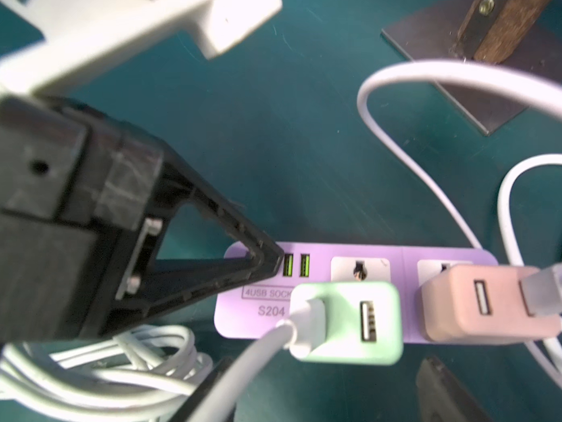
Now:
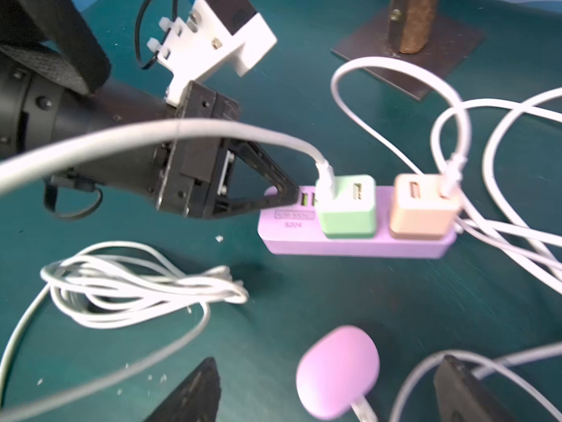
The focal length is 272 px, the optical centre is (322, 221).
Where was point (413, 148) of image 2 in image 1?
[470, 203]
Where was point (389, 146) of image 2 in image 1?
[439, 194]
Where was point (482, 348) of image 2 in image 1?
out of view
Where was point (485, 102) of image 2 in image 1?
out of view
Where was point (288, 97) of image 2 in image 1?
[314, 84]
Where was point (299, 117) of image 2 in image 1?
[324, 117]
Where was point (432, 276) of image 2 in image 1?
hidden
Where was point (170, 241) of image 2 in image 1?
hidden
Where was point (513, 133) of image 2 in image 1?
out of view
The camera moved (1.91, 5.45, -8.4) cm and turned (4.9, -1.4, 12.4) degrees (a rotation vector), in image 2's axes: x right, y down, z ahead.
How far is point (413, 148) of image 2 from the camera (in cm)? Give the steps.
Same point in image 1: (470, 203)
Lens distortion: small
Corrected for the turn = (470, 203) rotated by (-4.9, 1.4, -12.4) degrees = (473, 194)
Disparity in x = 473 - 413 = 60 px
Pixels from centre = 473 - 322 = 151 px
Depth = (focal length × move right - pixels from centre × move ahead) / disparity = (272 × 1.91 - 151 × (-8.4)) / 60 = (519.52 - (-1268.4)) / 60 = 1787.92 / 60 = 29.8 cm
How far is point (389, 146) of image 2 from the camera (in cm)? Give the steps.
Same point in image 1: (439, 194)
Lens distortion: small
Corrected for the turn = (439, 194) rotated by (-4.9, 1.4, -12.4) degrees = (440, 192)
Disparity in x = 440 - 389 = 51 px
Pixels from centre = 440 - 322 = 118 px
Depth = (focal length × move right - pixels from centre × move ahead) / disparity = (272 × 1.91 - 118 × (-8.4)) / 51 = (519.52 - (-991.2)) / 51 = 1510.72 / 51 = 29.6 cm
